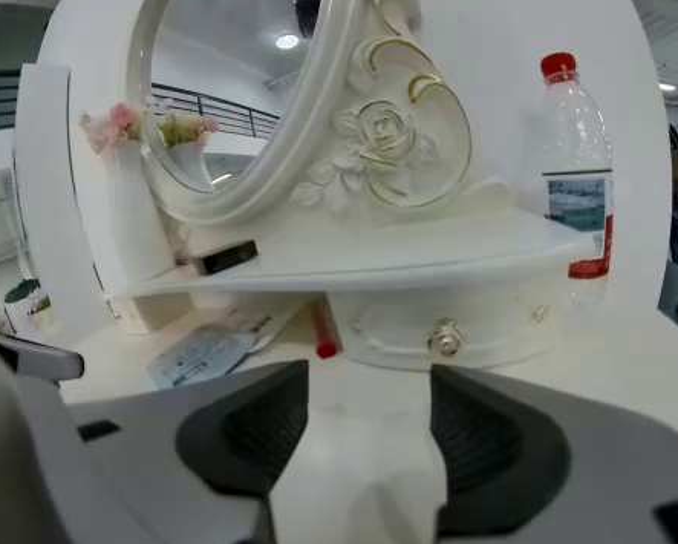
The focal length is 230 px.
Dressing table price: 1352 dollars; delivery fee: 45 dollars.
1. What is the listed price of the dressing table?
The dressing table is listed at 1352 dollars.
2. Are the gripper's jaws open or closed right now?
The gripper is open, with a clear gap between its jaws.
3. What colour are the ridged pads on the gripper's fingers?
The ridged pads are black.
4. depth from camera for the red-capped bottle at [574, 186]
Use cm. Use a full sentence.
From the lens, the red-capped bottle at [574, 186] is about 11.1 centimeters away.
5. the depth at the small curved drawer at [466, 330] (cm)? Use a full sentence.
The camera depth at the small curved drawer at [466, 330] is 12.9 centimeters.
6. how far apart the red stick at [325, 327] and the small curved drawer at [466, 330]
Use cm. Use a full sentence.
The vector from the red stick at [325, 327] to the small curved drawer at [466, 330] has a length of 14.8 centimeters.
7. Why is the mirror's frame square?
It isn't; the frame is curved.
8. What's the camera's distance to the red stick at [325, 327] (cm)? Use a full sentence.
The depth of the red stick at [325, 327] is 24.3 centimeters.
